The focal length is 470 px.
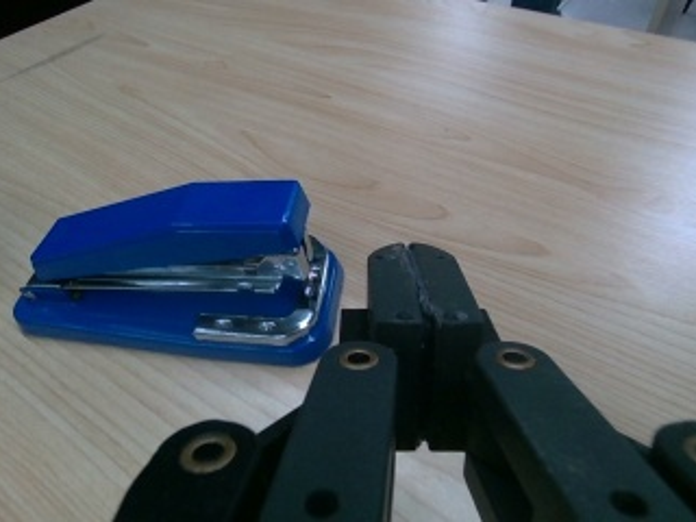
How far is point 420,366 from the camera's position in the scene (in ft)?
0.258

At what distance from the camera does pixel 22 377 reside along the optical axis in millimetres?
193

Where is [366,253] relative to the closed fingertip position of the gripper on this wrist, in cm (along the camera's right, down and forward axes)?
(-0.5, -1.2, 10.7)

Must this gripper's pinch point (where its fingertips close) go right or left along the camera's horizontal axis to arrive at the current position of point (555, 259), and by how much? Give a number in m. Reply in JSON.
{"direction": "right", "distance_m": 0.078}

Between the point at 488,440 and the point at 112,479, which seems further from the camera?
the point at 112,479

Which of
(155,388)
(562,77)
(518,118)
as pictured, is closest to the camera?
(155,388)

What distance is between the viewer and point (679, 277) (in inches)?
7.58

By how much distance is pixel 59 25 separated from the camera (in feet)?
1.394

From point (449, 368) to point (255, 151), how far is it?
0.228m

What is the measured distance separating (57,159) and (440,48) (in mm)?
264

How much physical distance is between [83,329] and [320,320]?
9.7 cm

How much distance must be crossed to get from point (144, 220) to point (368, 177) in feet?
0.401

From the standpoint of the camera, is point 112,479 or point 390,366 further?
point 112,479

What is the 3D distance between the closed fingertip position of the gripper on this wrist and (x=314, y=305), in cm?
7.6

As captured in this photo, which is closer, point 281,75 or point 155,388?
point 155,388

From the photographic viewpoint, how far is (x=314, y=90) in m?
0.317

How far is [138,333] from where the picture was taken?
19.0 cm

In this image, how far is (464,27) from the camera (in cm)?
36.2

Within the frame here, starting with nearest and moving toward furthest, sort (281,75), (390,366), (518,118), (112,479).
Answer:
(390,366), (112,479), (518,118), (281,75)

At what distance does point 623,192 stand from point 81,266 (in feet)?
0.806

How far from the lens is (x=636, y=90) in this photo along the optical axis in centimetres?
28.6

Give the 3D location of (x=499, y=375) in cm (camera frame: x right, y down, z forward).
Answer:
(2.2, 1.7, 6.7)

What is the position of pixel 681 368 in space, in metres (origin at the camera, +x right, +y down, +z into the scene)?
(0.123, 0.040, 0.167)

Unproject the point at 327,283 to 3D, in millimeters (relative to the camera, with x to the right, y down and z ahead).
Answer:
(-8, 9, 192)

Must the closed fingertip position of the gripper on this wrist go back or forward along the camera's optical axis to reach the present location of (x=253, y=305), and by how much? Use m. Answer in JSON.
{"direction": "forward", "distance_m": 0.074}

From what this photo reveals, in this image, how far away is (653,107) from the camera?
27.2 centimetres
